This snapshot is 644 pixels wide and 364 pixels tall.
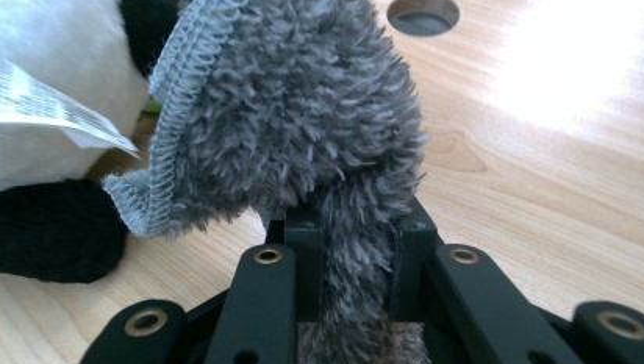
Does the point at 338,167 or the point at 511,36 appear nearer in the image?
the point at 338,167

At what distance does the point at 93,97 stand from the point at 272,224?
0.11 m

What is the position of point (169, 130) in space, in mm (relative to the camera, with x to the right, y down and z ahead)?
(-34, -12, 75)

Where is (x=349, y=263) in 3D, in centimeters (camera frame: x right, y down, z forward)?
(0.7, 2.0, 8.2)

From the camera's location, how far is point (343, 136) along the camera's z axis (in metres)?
0.08

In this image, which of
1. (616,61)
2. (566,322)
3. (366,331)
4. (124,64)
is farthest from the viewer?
(616,61)

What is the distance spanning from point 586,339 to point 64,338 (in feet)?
0.66

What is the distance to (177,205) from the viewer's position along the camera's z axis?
0.08m

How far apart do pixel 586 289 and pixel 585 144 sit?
7.8cm

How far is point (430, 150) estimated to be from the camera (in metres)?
0.19

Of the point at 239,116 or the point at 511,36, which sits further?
the point at 511,36

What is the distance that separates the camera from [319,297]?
0.08m

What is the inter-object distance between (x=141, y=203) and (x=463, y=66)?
7.91 inches

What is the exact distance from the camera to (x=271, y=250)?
7.5cm

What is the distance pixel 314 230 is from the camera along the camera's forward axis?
3.08 inches

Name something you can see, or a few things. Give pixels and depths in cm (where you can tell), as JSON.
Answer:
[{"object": "label", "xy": [35, 96]}, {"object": "cloth", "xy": [300, 113], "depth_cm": 7.6}]

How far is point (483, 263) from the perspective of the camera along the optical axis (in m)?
0.07

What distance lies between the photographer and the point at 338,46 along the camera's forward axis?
0.247 ft
